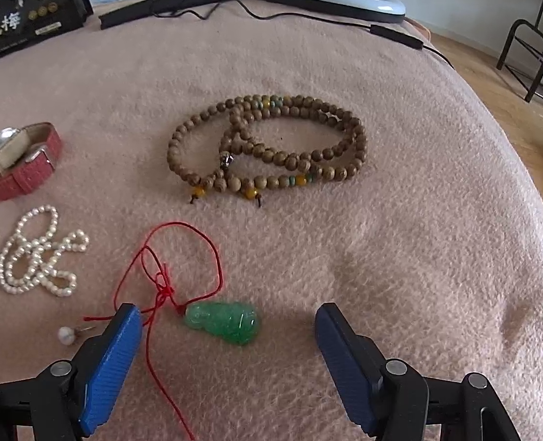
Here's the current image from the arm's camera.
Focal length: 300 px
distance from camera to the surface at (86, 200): 14.2 centimeters
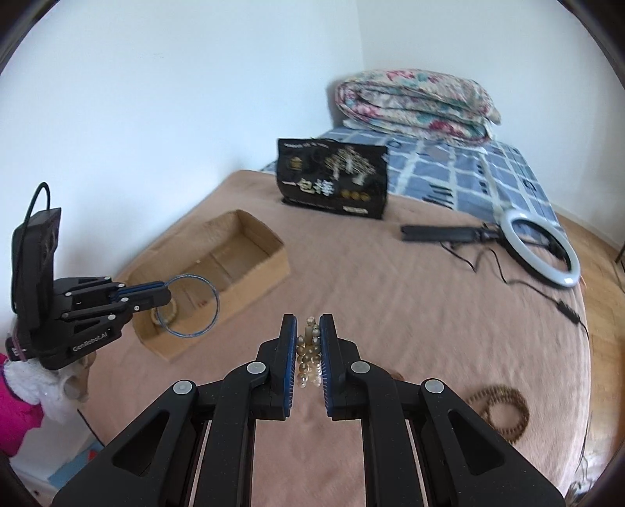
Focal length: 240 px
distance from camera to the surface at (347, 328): 30.8 centimeters
